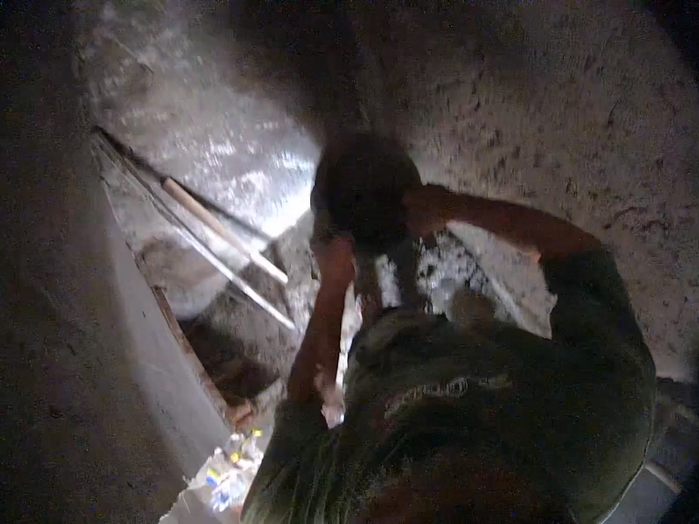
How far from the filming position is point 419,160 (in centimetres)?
104.3

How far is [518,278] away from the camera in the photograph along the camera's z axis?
1.015 m

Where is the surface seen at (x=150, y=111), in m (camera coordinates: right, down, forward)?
(-0.522, -0.419, 0.491)

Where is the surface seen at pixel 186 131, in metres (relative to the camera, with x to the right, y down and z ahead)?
(-0.490, -0.410, 0.645)

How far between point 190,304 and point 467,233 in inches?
64.15

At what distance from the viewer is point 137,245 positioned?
82.9cm

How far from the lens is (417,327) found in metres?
0.528

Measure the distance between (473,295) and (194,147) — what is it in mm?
1484

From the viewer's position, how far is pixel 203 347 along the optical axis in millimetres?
1697

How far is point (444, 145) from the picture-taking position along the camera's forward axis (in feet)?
2.532

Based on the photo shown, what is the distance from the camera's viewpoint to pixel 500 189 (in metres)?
0.685

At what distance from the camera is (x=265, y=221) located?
140.2 centimetres

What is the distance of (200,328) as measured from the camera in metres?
1.701

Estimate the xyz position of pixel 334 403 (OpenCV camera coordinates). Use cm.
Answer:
(-2.2, 24.5, 41.9)
